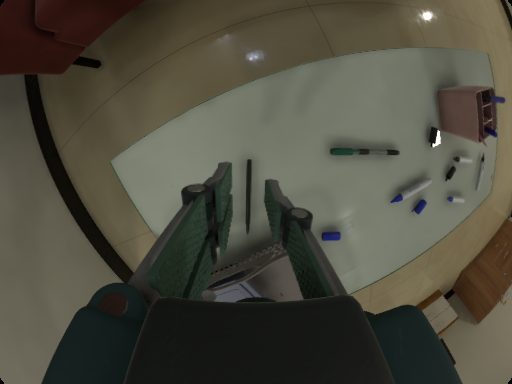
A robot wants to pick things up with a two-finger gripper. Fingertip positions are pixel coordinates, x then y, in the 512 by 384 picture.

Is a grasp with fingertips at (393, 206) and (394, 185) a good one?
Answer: No

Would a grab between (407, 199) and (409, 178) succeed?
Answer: Yes

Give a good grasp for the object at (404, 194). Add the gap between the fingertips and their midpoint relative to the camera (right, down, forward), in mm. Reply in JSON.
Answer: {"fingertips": [[408, 178], [410, 197]], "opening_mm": 48, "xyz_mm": [311, -8, 299]}

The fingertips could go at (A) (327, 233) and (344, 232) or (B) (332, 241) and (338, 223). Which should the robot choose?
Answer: B

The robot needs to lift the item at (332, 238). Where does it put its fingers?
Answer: [[315, 231], [343, 233]]

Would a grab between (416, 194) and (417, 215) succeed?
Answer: Yes

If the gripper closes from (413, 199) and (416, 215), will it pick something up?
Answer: Yes

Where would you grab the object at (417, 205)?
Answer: [[409, 215], [424, 194]]

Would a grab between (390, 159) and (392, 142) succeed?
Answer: No

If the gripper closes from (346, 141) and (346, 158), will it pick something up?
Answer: Yes

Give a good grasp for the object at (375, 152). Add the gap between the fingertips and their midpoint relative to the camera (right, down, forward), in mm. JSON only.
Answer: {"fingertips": [[364, 160], [366, 141]], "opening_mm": 31, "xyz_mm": [178, -67, 270]}

